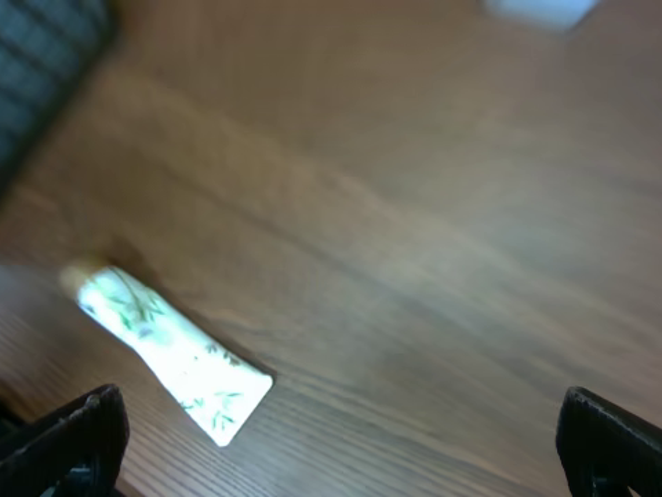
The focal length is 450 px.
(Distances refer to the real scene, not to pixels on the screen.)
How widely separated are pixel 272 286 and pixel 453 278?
0.170 meters

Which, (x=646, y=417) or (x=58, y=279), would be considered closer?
(x=646, y=417)

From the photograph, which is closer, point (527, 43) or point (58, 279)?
point (527, 43)

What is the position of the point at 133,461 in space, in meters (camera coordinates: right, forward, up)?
(-0.194, 0.440, -0.209)

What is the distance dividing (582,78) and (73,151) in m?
0.528

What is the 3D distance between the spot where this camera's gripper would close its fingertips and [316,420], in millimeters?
339

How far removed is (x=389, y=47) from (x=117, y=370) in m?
0.425

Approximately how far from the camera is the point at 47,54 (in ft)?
1.361

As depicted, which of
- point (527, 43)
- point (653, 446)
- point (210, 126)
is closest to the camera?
point (653, 446)

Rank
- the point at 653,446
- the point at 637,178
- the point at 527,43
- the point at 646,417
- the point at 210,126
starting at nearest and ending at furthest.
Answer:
the point at 653,446
the point at 646,417
the point at 637,178
the point at 527,43
the point at 210,126

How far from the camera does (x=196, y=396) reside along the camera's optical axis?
0.410 m

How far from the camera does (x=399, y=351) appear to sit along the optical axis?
40.4 centimetres

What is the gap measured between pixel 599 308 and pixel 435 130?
0.215 m

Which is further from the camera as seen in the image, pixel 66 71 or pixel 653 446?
pixel 66 71

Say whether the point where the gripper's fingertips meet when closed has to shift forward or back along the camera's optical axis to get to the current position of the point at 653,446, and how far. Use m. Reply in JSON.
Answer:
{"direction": "back", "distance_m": 0.029}

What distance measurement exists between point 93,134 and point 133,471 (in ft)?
1.166

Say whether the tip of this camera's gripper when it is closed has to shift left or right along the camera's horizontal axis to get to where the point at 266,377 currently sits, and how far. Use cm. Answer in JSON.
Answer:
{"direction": "left", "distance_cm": 6.1}

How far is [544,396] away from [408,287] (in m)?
0.146

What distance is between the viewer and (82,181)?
1.613 ft

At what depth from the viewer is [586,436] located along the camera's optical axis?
0.274 ft

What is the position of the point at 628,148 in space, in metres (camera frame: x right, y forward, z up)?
(0.264, 0.388, 0.089)

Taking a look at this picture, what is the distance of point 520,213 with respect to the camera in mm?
399

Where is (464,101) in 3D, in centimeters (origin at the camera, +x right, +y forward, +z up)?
(12.7, 42.2, 14.0)

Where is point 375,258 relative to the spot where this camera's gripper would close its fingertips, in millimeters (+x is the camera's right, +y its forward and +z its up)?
(41, 324, 25)

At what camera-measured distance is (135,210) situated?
475 mm

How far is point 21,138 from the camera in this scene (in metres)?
0.450

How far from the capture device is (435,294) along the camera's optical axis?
1.327 feet
